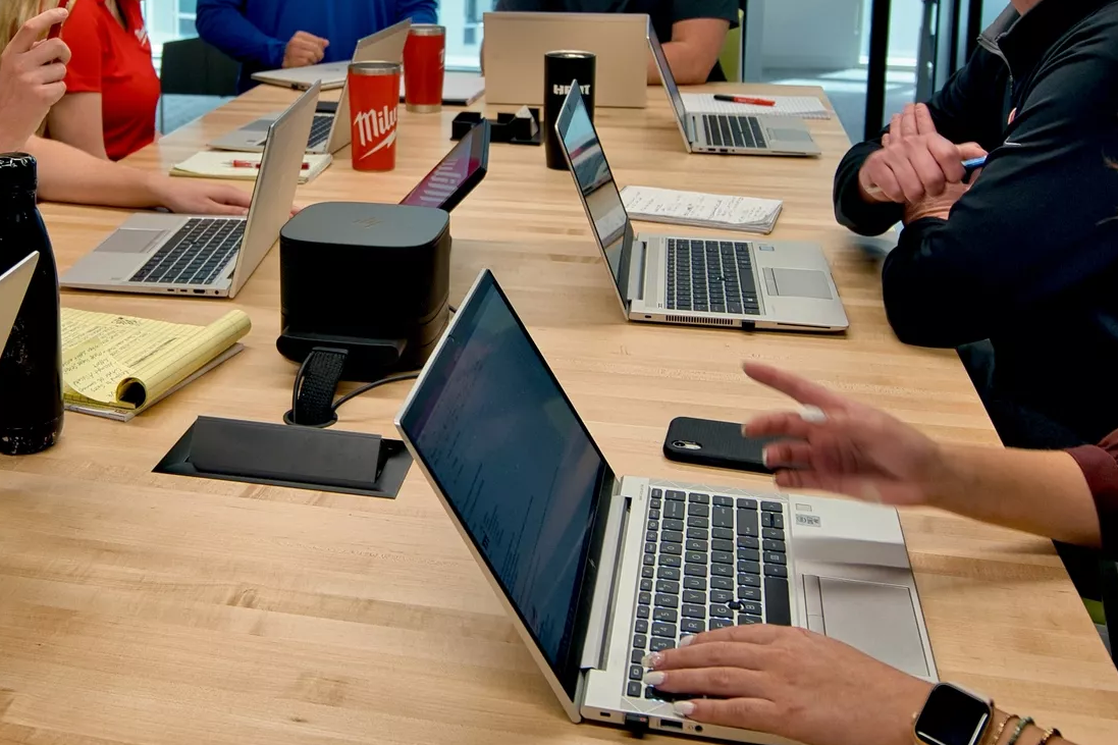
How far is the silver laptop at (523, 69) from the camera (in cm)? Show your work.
Opposite edges: (480, 58), (651, 61)
Physical size parallel to the image plane ≈ 40.1 cm
Apparent size = √((651 − 480)² + (61 − 58)²) = 171 px
Focal length ≈ 1570 px
Distance from the camera = focal length × physical size / apparent size = 1570 × 40.1 / 171 = 368.2 cm
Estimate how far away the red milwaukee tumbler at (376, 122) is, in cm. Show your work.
Opposite edges: (373, 60), (373, 171)
Physical size parallel to the image plane ≈ 20.6 cm
Apparent size = 171 − 60 = 111 px
Distance from the camera = focal length × physical size / apparent size = 1570 × 20.6 / 111 = 291.4 cm
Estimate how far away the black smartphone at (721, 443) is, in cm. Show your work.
Opposite edges: (665, 437), (763, 449)
Physical size parallel to the image plane ≈ 9.5 cm
Apparent size = √((763 − 665)² + (449 − 437)²) = 99 px
Distance from the camera = focal length × physical size / apparent size = 1570 × 9.5 / 99 = 150.7 cm
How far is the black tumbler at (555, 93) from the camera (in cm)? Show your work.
Opposite edges: (565, 50), (565, 169)
Physical size parallel to the image plane ≈ 24.0 cm
Apparent size = 169 − 50 = 119 px
Distance from the camera = focal length × physical size / apparent size = 1570 × 24.0 / 119 = 316.6 cm
